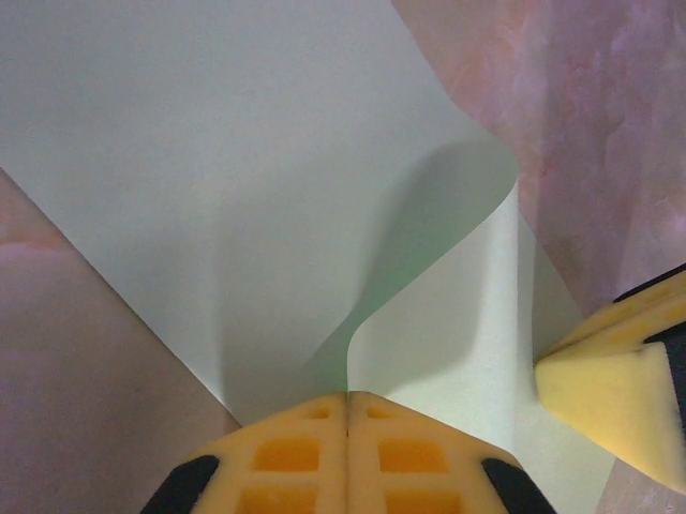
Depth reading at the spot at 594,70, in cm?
15.9 centimetres
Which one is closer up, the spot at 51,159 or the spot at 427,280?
the spot at 51,159
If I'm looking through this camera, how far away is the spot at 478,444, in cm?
6.8 centimetres
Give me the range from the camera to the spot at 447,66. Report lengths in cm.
12.2 centimetres
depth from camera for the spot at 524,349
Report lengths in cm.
12.7 centimetres
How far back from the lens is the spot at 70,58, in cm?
7.7 centimetres
